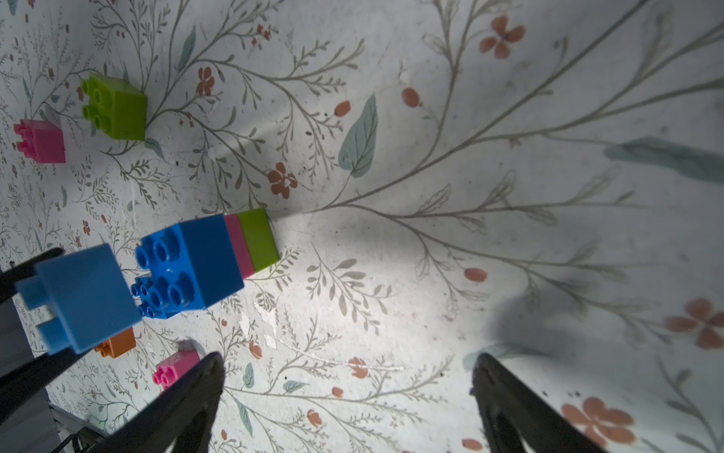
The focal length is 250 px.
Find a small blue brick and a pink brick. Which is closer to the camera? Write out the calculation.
Small blue brick: at (59, 282), depth ≈ 10.0 cm
Pink brick: at (172, 369), depth ≈ 20.3 cm
Compare the depths: 10.0 < 20.3
Closer to the camera: small blue brick
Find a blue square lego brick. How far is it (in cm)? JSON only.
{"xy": [187, 255], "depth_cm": 9.7}
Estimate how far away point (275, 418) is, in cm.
18.5
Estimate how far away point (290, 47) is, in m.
0.12
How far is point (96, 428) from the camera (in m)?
0.40
